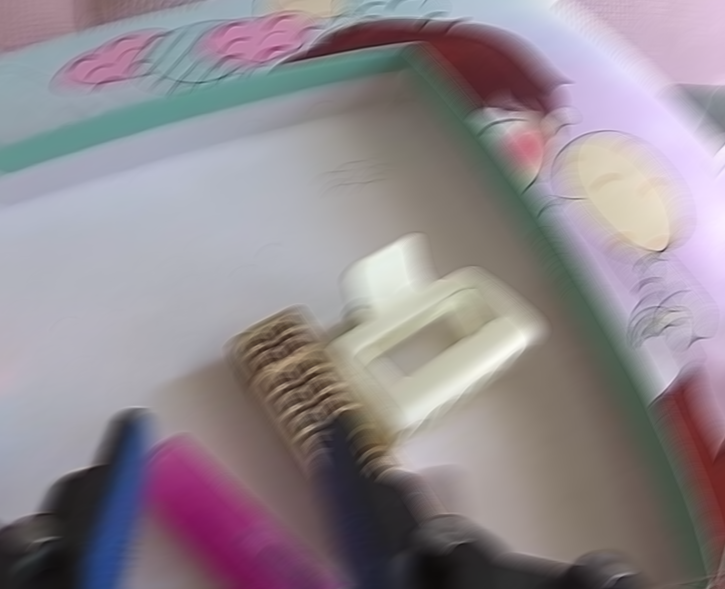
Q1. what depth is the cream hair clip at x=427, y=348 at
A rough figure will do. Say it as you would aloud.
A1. One hundred fifty-eight millimetres

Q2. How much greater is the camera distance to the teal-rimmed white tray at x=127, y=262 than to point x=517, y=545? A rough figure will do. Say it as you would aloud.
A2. Forty-four millimetres

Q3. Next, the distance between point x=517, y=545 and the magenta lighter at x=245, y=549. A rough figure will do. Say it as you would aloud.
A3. Seventy-nine millimetres

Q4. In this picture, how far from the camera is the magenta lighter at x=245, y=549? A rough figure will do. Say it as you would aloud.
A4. One hundred thirty-seven millimetres

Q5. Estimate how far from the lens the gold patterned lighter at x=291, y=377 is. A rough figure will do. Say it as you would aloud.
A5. One hundred fifty-eight millimetres

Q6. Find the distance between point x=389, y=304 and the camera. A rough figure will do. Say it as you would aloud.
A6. One hundred sixty-five millimetres

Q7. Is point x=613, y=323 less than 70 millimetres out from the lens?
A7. No

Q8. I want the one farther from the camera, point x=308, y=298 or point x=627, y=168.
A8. Point x=627, y=168

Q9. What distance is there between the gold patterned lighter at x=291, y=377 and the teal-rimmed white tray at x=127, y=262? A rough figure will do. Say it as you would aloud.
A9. Eighty-four millimetres

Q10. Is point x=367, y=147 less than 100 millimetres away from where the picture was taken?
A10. No

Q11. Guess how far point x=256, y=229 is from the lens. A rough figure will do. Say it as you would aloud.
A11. Two hundred six millimetres

